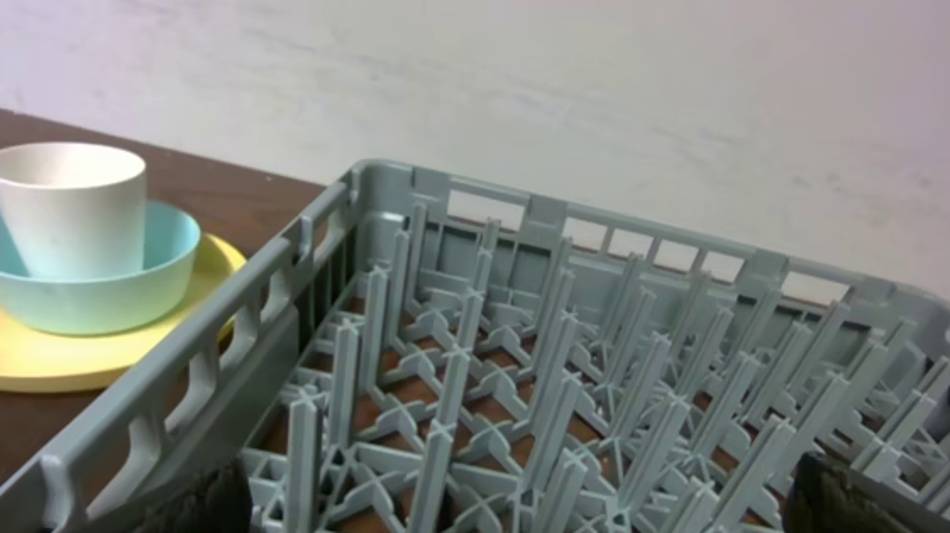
end effector approach distance the round yellow plate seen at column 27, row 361 (cm): 18
end effector approach distance the white cup (cm): 22
end effector approach distance the light blue bowl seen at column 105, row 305 (cm): 21
